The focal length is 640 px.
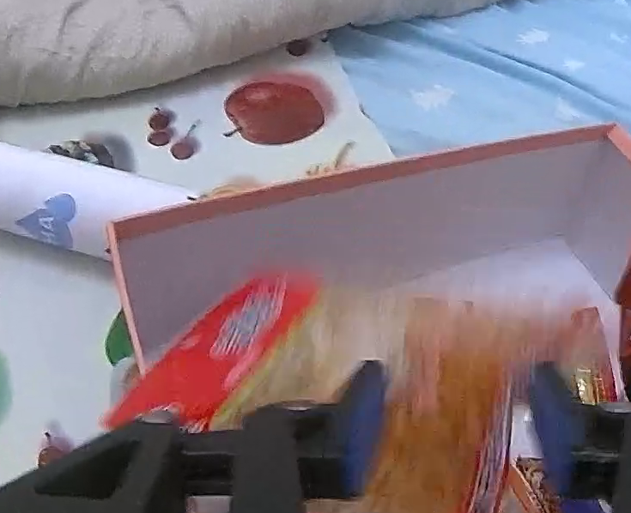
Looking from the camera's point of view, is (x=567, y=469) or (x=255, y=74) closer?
(x=567, y=469)

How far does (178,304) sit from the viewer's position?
0.355 m

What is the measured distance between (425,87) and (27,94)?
0.362 metres

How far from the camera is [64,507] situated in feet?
0.237

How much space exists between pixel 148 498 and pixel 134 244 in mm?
250

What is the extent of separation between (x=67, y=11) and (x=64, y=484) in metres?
0.508

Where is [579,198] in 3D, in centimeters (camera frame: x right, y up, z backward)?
(19.4, 4.3, -44.7)

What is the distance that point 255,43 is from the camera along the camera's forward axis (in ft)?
1.787

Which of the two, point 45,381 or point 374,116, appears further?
point 374,116

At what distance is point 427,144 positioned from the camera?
0.537 m

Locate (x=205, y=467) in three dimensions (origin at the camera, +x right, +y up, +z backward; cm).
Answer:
(-1.8, -3.2, -9.5)

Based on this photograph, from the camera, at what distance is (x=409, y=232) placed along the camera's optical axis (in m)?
0.411

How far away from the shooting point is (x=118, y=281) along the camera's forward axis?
0.925ft

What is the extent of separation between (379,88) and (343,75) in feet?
0.119

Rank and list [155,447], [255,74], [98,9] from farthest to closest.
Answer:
1. [255,74]
2. [98,9]
3. [155,447]

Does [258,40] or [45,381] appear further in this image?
[258,40]

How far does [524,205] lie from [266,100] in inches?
9.53

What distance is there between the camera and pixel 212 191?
47.7 centimetres

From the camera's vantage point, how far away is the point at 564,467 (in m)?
0.093

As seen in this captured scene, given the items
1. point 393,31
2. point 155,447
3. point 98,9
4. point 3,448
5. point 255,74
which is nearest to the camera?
point 155,447

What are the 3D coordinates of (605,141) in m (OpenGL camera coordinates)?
(0.199, 0.080, -0.409)

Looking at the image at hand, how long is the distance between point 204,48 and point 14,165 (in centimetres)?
20.0

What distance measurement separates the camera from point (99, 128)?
505mm
